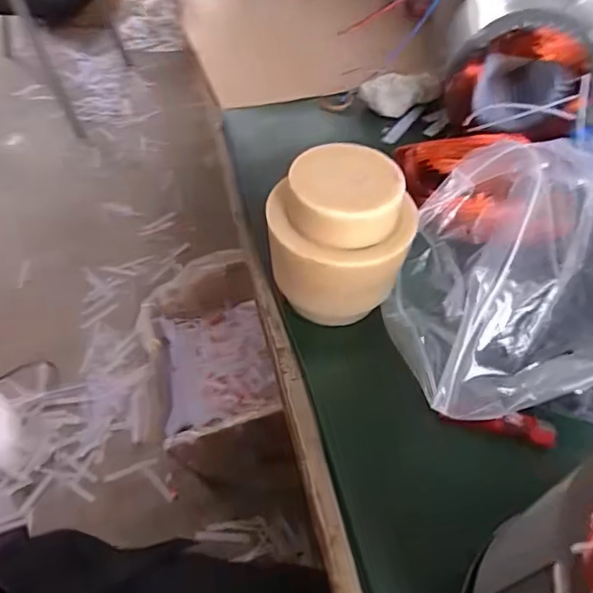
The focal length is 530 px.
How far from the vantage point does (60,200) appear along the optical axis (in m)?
1.895

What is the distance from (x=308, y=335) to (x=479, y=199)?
212 millimetres

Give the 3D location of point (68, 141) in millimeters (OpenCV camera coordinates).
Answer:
(-907, -616, 2102)

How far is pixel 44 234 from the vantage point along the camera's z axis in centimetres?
176.3

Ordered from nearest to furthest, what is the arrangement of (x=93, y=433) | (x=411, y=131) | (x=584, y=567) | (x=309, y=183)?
(x=584, y=567), (x=309, y=183), (x=411, y=131), (x=93, y=433)

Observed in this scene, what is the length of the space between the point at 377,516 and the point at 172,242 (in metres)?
1.317

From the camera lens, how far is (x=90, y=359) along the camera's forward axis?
1410mm

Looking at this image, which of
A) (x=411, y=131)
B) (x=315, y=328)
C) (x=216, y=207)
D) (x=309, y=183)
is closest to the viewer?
(x=309, y=183)

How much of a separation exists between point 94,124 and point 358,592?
2.201 m

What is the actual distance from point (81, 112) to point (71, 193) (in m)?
0.493

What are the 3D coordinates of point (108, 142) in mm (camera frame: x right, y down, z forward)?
(-743, -605, 2083)

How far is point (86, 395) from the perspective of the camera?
131.4 centimetres

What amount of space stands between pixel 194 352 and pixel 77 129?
4.637 ft

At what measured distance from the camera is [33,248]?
1684 millimetres

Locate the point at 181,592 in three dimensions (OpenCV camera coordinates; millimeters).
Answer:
(-100, 259, 462)

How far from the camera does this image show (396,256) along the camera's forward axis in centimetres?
38.8

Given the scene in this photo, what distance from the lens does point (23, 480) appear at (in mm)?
1159

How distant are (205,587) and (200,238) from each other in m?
1.279

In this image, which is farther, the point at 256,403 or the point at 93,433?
the point at 93,433

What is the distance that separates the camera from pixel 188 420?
1.070 meters

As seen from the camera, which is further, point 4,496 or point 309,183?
point 4,496

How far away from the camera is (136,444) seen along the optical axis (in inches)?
48.00

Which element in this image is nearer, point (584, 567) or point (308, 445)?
point (584, 567)
